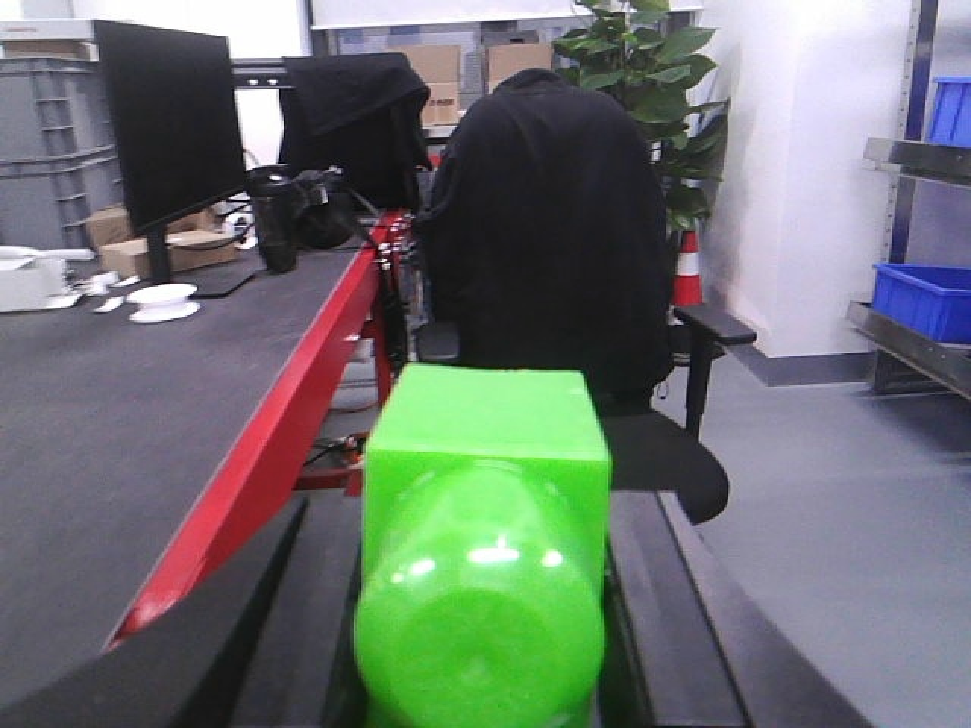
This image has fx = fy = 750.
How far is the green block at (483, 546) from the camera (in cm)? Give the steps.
Real span ≈ 3.0 cm
Edges: (361, 543), (606, 550)
Apparent span = √((606 - 361)² + (550 - 543)²) = 245 px
Depth = focal length · real span / apparent span = 750 · 3.0 / 245 = 9.2 cm
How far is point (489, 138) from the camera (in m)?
1.619
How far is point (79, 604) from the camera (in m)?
0.574
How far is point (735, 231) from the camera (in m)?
2.909
